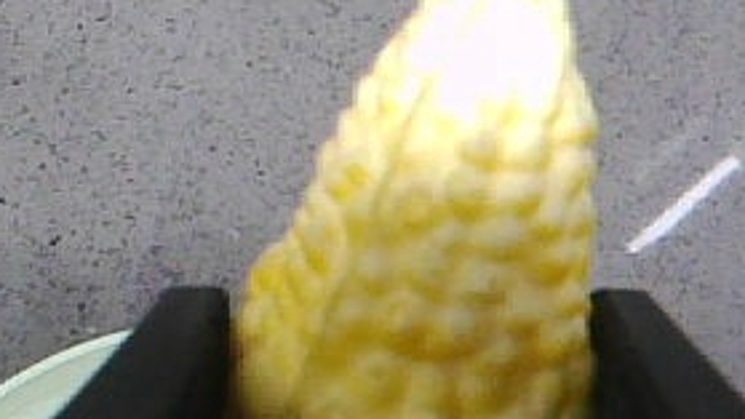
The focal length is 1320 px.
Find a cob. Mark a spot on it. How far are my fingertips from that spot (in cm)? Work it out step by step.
Where the fingertips would meet: at (412, 386), depth ≈ 12.0 cm
Cob: at (407, 412), depth ≈ 10.1 cm
Ahead = object depth - fingertip depth = 10.1 - 12.0 = -1.9 cm
Right of the fingertips ≈ 0.0 cm
Down from the fingertips ≈ -0.3 cm
Total distance = √(ahead² + right² + down²) = √((-1.9)² + 0.0² + (-0.3)²) = 1.9 cm
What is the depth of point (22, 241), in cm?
42.5
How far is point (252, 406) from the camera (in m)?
0.108
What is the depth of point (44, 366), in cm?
38.6
